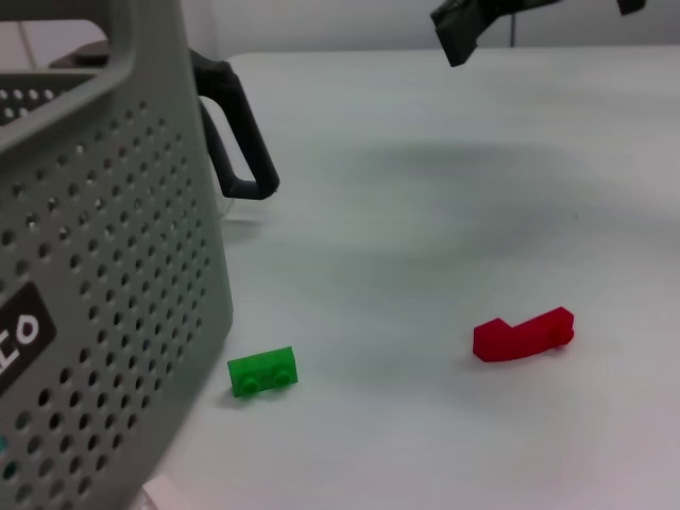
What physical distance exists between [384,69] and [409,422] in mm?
546

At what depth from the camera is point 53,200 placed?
0.655 feet

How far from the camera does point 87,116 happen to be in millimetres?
210

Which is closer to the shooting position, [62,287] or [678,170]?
[62,287]

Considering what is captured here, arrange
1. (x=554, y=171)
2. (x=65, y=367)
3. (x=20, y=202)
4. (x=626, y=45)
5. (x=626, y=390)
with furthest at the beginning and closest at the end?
1. (x=626, y=45)
2. (x=554, y=171)
3. (x=626, y=390)
4. (x=65, y=367)
5. (x=20, y=202)

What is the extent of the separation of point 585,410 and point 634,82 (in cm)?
45.8

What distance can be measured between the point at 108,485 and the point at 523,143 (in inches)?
16.49

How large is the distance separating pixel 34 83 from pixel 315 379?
0.708 feet

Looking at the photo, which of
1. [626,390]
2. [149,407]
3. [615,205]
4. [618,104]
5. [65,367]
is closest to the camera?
[65,367]

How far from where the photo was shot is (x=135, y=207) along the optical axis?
24.4cm

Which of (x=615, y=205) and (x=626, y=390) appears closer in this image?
(x=626, y=390)

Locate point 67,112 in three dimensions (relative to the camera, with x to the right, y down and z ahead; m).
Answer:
(-0.078, -0.043, 0.191)

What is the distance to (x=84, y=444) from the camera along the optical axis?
22.0 cm

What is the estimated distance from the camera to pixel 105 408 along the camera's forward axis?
9.03 inches

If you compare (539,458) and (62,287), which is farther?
(539,458)

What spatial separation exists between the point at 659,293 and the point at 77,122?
29.8 centimetres

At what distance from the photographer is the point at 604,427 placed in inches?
10.81

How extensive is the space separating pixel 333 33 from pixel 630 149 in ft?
1.579

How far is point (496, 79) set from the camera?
680 mm

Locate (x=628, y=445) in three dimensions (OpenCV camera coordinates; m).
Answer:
(0.120, 0.076, 0.266)

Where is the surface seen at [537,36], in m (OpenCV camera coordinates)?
(0.256, -0.281, 0.822)

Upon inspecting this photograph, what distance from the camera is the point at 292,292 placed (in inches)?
14.99

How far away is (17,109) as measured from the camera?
0.357m
